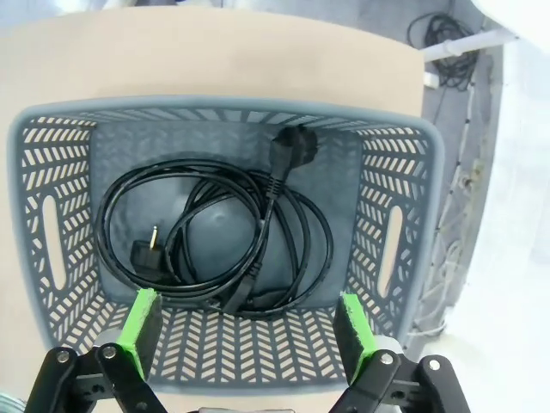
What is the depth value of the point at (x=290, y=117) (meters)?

0.218 m, roughly.

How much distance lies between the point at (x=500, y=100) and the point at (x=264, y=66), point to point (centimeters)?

About 145.3 cm.

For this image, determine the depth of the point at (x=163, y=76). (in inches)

I'd say 10.7 in.

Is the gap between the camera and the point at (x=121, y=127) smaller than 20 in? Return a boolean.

True

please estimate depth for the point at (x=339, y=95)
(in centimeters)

It's about 29.8 cm away.

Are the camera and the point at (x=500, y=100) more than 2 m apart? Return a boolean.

False

